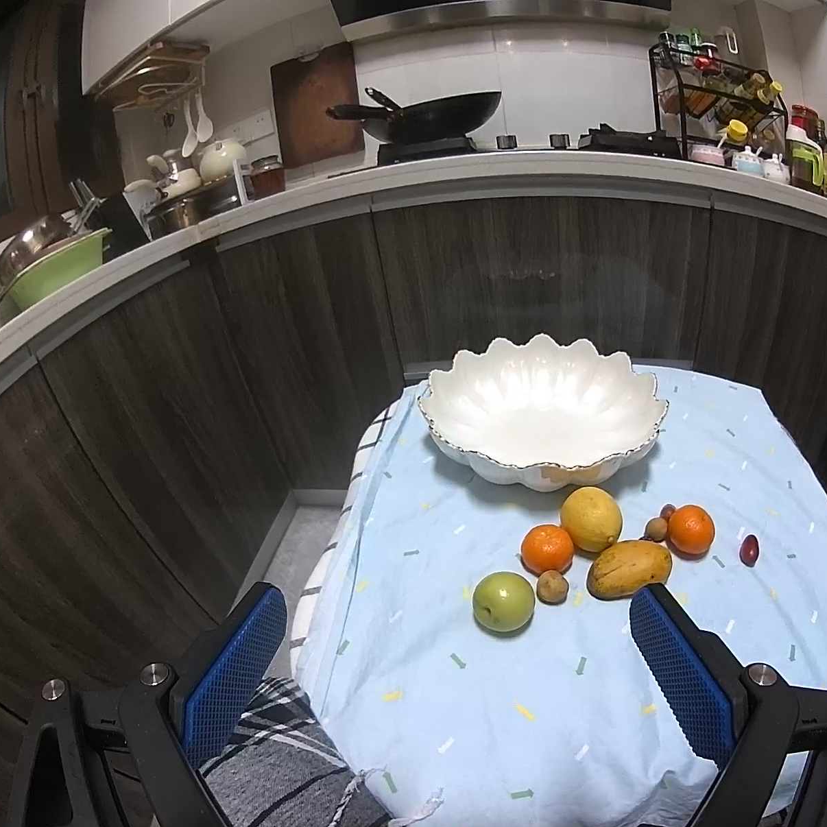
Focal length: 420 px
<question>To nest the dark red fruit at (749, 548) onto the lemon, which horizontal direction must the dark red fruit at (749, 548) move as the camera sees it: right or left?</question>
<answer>left</answer>
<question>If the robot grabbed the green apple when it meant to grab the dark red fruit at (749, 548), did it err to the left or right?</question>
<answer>left</answer>
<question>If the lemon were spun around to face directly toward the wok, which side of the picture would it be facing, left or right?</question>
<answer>left</answer>
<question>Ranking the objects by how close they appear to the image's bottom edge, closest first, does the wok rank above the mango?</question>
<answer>no</answer>
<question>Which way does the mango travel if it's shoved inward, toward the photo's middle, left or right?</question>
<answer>left</answer>
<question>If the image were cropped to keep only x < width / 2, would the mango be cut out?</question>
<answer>yes</answer>
